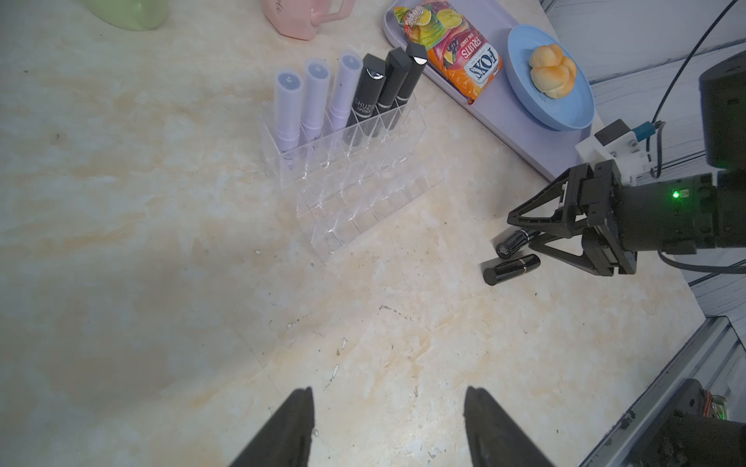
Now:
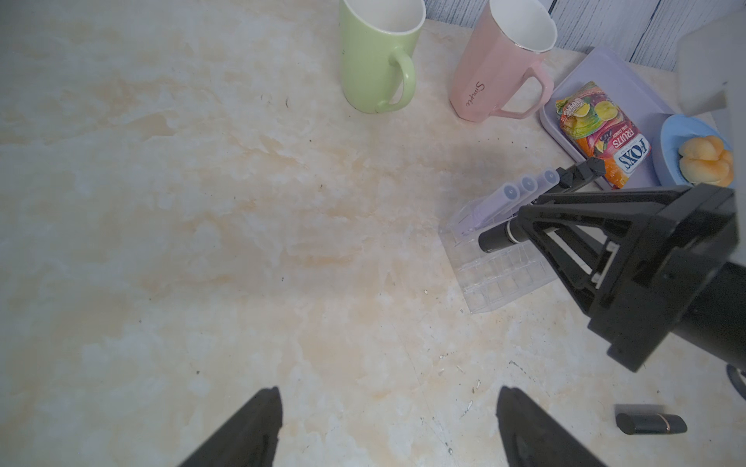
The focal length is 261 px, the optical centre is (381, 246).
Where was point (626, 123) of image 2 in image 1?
[472, 31]
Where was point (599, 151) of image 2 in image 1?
[449, 63]
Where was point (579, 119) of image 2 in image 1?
[423, 28]
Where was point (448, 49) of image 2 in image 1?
out of view
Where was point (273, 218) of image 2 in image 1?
out of view
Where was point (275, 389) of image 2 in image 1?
on the gripper
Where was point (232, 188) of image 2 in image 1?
out of view
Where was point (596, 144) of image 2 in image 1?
[444, 55]
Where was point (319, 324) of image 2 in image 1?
[77, 336]
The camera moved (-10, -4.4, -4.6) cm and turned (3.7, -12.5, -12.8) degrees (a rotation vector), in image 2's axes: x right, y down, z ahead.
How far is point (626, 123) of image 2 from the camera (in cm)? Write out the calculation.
Same point in image 1: (472, 31)
Lens distortion: small, but non-square pixels can throw off triangulation
Depth ≈ 38.3 cm
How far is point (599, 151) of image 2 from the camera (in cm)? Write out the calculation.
Same point in image 1: (449, 63)
Lens distortion: small, but non-square pixels can throw off triangulation
Depth ≈ 36.6 cm
